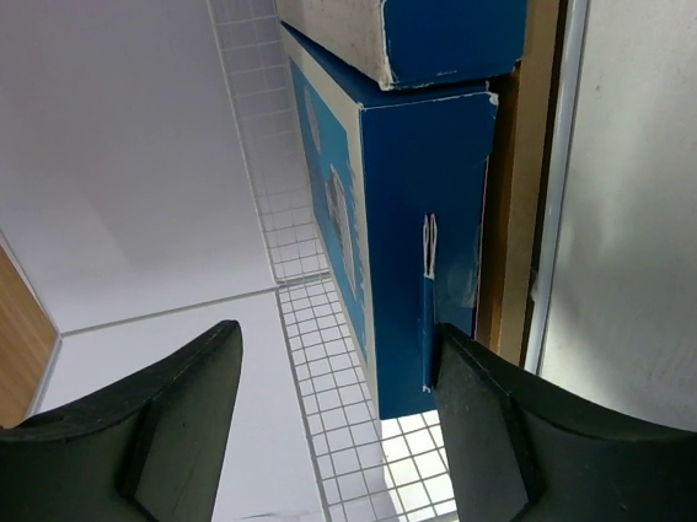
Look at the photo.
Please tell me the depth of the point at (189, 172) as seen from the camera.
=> 32.0 cm
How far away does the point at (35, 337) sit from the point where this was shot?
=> 29.7 cm
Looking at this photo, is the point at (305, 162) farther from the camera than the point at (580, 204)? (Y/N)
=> Y
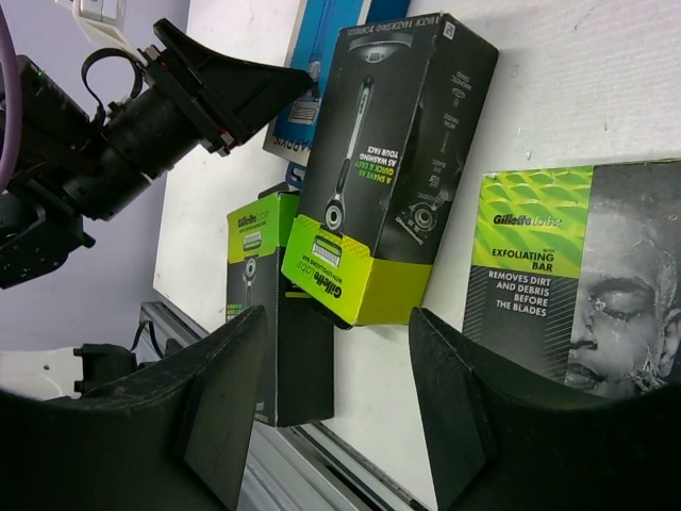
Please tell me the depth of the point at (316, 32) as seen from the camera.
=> 34.8 cm
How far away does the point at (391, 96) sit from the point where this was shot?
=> 24.2 cm
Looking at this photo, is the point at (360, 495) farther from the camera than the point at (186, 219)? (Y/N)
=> N
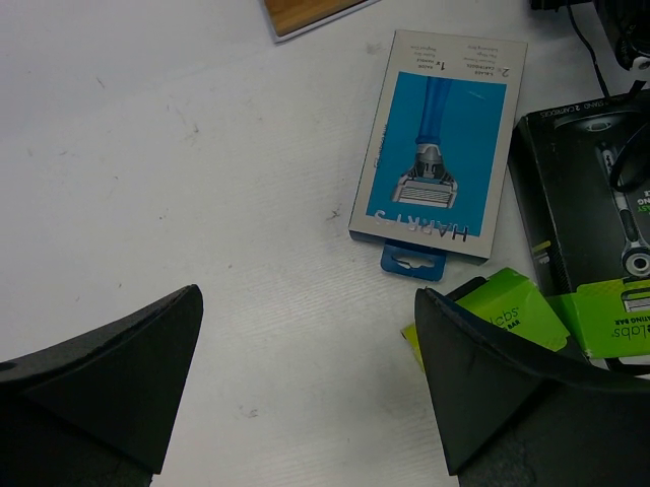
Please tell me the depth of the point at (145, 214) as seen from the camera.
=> 39.3 cm
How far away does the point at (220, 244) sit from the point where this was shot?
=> 37.5 cm
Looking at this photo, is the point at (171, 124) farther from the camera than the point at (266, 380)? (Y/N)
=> Y
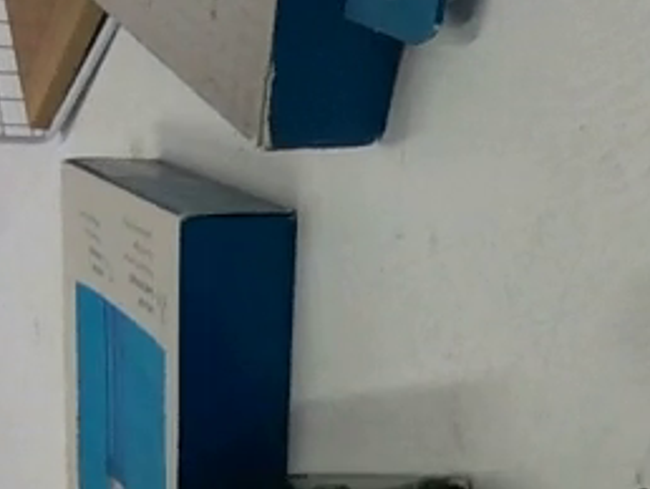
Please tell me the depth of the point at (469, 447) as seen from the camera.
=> 22.1 cm
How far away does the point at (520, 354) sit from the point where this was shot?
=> 20.4 cm
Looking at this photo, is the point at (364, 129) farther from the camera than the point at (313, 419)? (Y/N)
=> N
